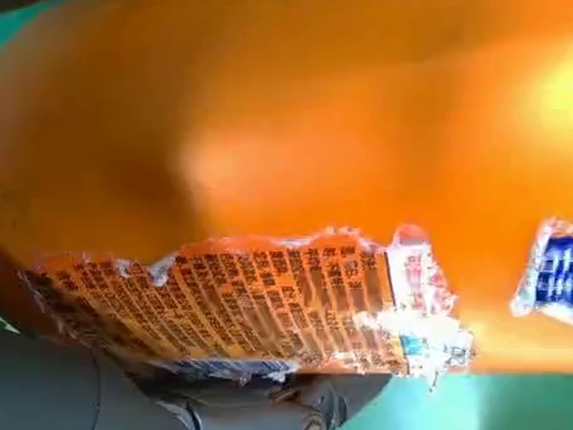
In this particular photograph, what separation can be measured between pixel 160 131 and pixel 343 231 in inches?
1.34

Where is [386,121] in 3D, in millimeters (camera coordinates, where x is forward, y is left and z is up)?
(79, -14, 13)

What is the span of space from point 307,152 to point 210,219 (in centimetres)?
2.0

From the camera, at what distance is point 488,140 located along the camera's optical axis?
0.075m

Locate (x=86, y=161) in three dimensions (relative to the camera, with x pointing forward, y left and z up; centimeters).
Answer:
(9.5, 3.5, 0.9)

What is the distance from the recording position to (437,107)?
0.076 metres

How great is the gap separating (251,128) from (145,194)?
2.2 centimetres

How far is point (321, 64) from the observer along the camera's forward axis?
0.082 meters

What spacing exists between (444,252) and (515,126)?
21 mm

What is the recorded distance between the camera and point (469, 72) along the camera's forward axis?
0.245 ft

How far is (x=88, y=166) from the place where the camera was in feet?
0.313

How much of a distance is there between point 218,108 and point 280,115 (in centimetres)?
1.0

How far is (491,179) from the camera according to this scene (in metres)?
0.077

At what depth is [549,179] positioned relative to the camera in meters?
0.075

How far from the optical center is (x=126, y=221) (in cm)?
9.5

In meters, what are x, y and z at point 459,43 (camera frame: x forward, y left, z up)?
(0.076, -0.024, 0.023)

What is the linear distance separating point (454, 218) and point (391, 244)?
10 mm

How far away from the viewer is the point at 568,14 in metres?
0.072
